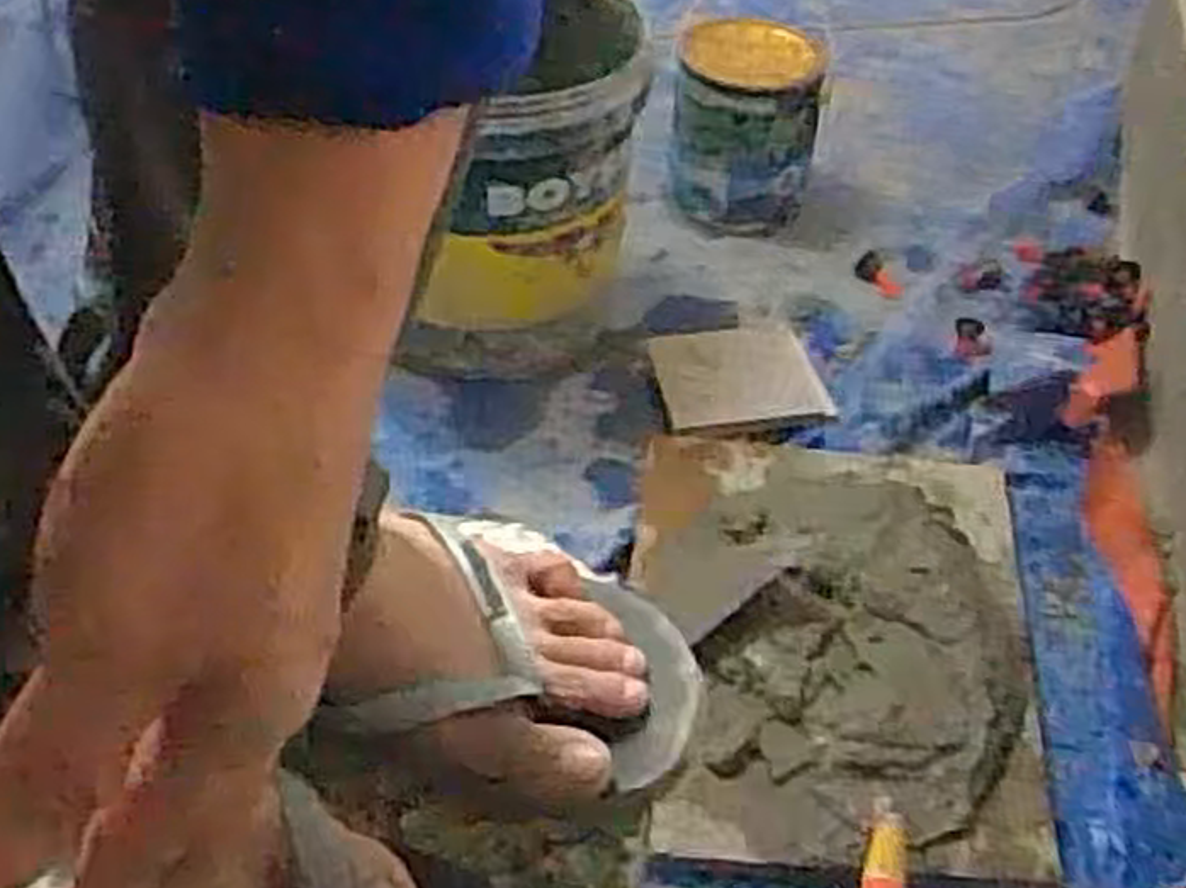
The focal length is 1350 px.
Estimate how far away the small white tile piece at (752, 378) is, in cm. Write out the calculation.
Edge pixels: (658, 393), (818, 371)
Real size: about 16.1 cm
Apparent size = sqrt((818 - 658)^2 + (393 - 371)^2) = 162 px
Depth = focal length * real size / apparent size = 1350 * 16.1 / 162 = 134.2 cm
